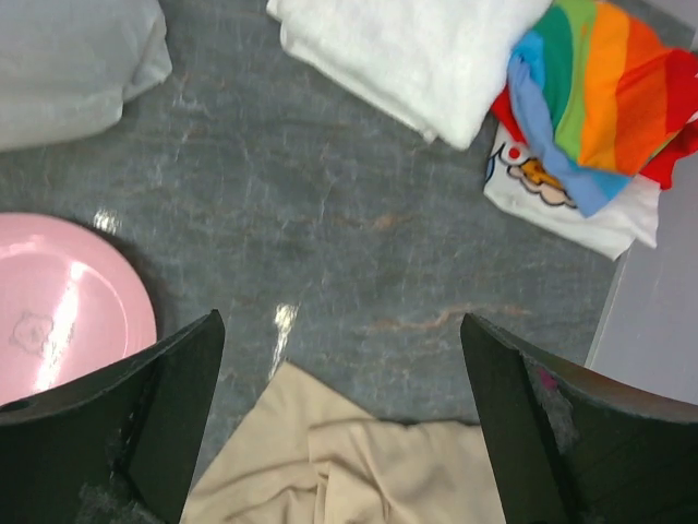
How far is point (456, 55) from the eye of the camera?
0.373 metres

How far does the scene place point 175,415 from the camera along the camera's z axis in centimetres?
10.7

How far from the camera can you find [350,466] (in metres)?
0.389

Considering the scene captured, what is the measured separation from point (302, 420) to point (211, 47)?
0.350 meters

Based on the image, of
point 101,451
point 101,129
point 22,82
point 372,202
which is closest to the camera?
point 101,451

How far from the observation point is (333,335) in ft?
1.337

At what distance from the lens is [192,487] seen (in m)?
0.386

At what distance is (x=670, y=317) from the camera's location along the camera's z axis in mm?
421

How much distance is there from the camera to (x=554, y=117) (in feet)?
1.276

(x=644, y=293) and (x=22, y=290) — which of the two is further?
(x=644, y=293)

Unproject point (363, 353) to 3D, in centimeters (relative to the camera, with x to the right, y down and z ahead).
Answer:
(1.6, 8.7, 41.4)

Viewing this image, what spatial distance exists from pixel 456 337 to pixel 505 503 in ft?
1.082

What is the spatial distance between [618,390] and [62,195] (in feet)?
1.346

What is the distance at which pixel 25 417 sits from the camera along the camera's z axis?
6.3cm

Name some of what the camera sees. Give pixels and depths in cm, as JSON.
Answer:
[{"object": "rainbow-coloured cloth", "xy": [598, 93], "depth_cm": 39.8}]

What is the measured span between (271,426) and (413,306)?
0.177 meters

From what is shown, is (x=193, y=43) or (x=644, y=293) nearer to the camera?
(x=193, y=43)

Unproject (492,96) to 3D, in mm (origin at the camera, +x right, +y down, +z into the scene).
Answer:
(130, -148, 378)
